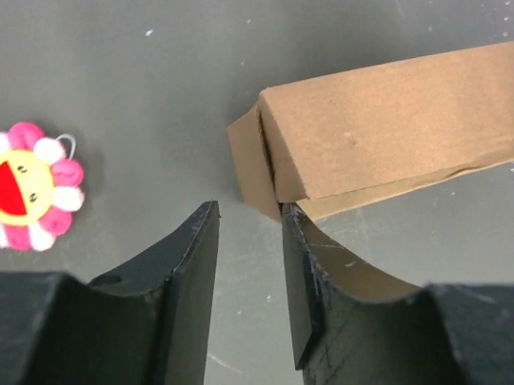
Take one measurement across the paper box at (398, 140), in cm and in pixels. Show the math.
Real size: about 5.8 cm
Opposite edges: (382, 65), (410, 190)
Size in pixels = sqrt((410 - 382)^2 + (190 - 65)^2) = 128 px
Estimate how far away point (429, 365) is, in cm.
3.2
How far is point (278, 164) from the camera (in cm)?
14.9
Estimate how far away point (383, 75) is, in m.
0.15
